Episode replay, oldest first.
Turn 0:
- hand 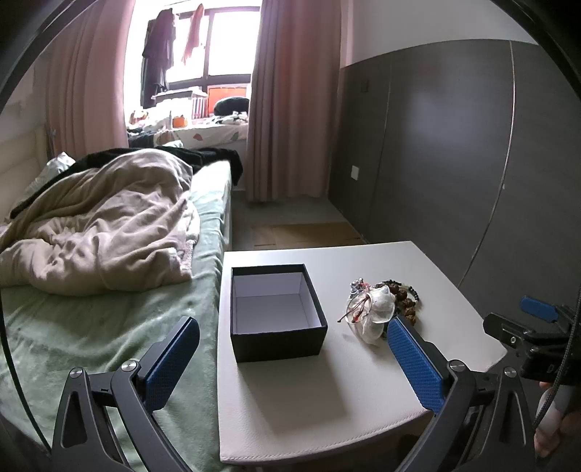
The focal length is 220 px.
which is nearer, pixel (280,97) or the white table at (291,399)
white table at (291,399)

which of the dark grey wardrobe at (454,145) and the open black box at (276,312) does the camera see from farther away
dark grey wardrobe

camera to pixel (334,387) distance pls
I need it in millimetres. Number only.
217

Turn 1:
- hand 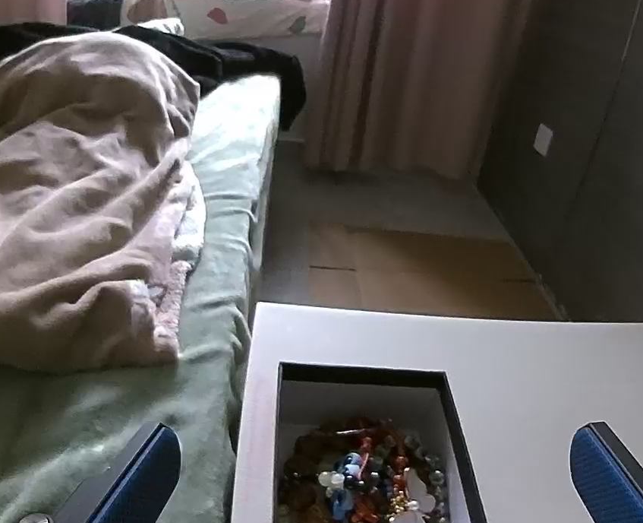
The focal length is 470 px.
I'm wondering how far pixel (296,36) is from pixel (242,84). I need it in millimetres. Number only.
587

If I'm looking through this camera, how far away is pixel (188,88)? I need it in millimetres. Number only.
688

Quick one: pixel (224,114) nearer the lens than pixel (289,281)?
yes

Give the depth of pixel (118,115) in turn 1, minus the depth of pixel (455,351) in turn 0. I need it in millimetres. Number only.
294

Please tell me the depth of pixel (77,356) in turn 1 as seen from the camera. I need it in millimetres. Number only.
308

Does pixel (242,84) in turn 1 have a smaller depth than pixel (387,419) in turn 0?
no

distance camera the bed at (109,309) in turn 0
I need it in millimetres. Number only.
264

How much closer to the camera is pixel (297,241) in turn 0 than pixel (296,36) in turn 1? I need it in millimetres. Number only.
218

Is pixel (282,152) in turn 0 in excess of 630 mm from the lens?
yes

